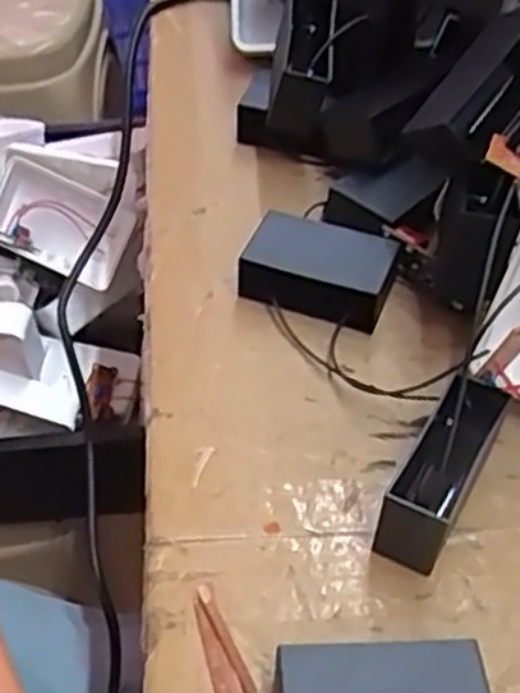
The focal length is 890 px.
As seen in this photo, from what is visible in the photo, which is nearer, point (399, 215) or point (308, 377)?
point (308, 377)

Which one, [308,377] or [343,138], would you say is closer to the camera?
[308,377]

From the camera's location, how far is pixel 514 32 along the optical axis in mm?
289

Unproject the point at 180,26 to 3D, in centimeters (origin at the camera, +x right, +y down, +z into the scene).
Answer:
(-3.9, -15.3, 45.1)

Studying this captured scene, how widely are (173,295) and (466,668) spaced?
162 millimetres

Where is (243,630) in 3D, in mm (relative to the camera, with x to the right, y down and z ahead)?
(-4, 76, 229)

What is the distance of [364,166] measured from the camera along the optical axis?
0.339 meters

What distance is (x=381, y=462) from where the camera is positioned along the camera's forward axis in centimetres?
26.6

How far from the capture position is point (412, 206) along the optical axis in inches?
12.74

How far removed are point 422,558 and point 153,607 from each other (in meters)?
0.074

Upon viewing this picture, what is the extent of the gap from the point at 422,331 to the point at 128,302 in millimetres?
385

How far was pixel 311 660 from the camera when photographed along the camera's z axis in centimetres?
20.3

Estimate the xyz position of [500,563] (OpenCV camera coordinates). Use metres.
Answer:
(0.066, 0.060, 0.244)

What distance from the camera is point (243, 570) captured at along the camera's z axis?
0.241m

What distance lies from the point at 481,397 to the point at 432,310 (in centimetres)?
6.2

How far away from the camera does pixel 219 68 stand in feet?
1.396

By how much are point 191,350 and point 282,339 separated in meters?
0.032

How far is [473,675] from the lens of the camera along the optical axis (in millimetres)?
204

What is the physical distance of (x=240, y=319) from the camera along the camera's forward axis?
0.310 metres

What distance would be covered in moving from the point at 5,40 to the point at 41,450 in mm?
705
